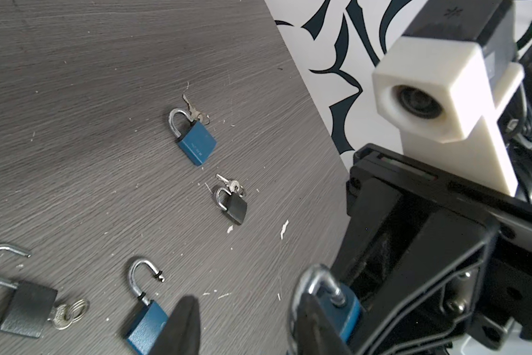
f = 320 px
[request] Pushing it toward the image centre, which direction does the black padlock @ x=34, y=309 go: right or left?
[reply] Right.
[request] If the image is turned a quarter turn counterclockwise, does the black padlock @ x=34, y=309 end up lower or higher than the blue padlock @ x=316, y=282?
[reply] Lower.
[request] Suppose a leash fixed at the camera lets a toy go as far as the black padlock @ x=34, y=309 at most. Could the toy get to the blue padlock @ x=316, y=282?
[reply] Yes.
